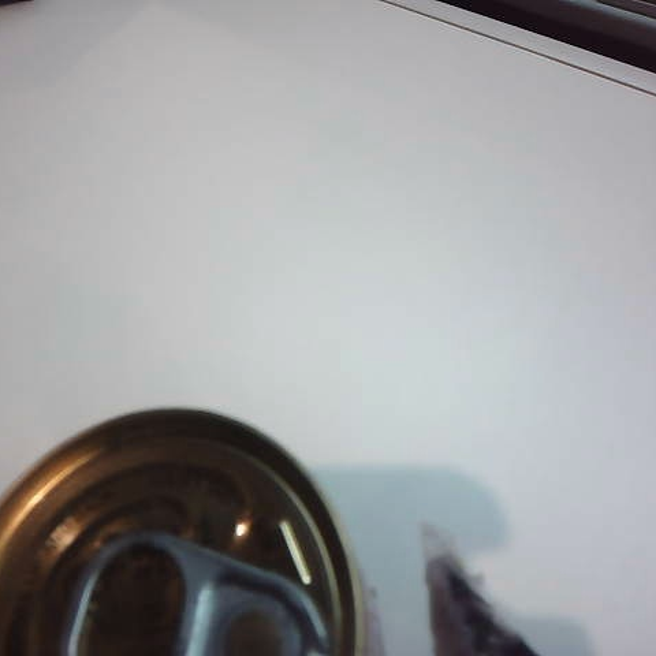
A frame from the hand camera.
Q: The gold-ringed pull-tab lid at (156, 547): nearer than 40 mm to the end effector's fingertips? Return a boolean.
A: true
